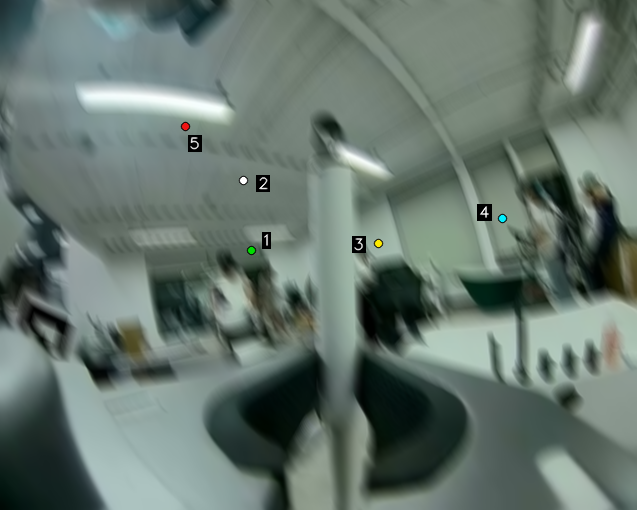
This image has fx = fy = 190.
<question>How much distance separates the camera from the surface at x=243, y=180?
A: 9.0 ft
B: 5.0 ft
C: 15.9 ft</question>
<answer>A</answer>
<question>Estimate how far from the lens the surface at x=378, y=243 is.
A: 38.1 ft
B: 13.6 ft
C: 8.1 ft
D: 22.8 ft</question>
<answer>B</answer>
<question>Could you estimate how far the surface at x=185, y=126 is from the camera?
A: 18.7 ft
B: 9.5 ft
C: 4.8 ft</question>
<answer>C</answer>
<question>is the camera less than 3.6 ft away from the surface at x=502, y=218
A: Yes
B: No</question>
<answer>B</answer>
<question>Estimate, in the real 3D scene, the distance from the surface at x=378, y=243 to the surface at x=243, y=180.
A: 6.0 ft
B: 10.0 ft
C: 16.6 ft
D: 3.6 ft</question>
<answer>B</answer>
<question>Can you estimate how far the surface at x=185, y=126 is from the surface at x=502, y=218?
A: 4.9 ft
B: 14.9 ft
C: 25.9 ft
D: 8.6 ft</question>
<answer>B</answer>
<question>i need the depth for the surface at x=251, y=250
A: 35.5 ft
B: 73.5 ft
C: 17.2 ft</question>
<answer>C</answer>
